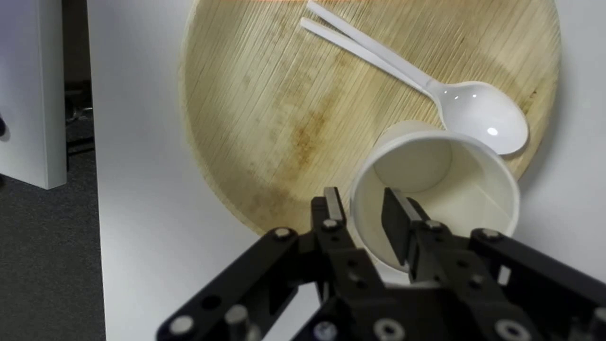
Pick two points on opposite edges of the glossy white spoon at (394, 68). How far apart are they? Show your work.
Real size ≈ 16.6 cm
Endpoints: (300, 20), (529, 138)
Size in the image = √((529 − 300)² + (138 − 20)²) = 258 px
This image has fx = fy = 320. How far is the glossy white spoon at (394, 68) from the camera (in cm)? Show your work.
Depth = focal length × real size / size in the image = 320 × 16.6 / 258 = 20.6 cm
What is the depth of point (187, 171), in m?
0.33
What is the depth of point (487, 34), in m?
0.20
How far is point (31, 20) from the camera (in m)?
0.31
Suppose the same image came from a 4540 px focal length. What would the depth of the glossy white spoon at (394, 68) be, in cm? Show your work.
Depth = focal length × real size / size in the image = 4540 × 16.6 / 258 = 292.1 cm
